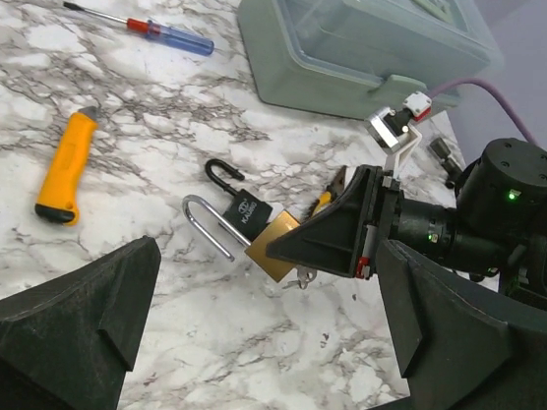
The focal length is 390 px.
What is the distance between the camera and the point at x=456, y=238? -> Looks like 0.325 meters.
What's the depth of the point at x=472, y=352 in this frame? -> Approximately 0.077 meters.
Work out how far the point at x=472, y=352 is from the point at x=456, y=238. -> Around 0.274 meters.
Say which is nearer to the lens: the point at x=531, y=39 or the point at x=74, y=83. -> The point at x=74, y=83 is closer to the camera.
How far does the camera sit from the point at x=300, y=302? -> Depth: 0.489 meters.
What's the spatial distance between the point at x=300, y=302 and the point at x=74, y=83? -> 0.372 meters
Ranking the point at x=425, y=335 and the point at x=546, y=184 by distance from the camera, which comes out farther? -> The point at x=546, y=184, by depth.
